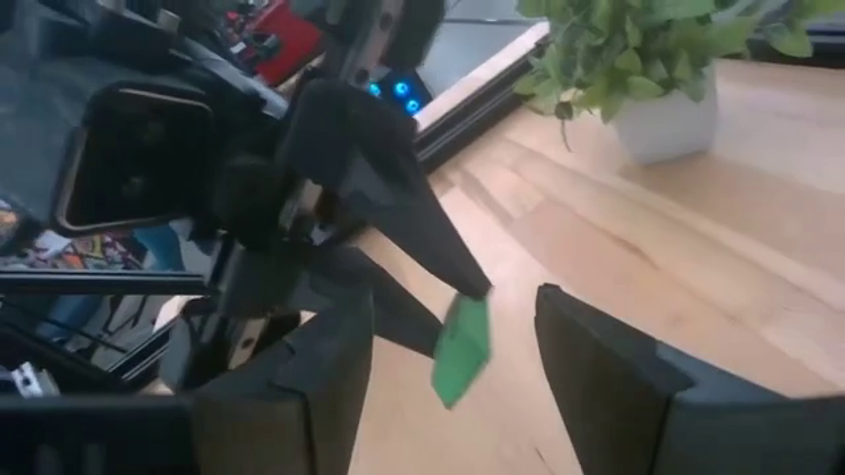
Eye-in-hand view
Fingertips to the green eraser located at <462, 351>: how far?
approx. 1.1 cm
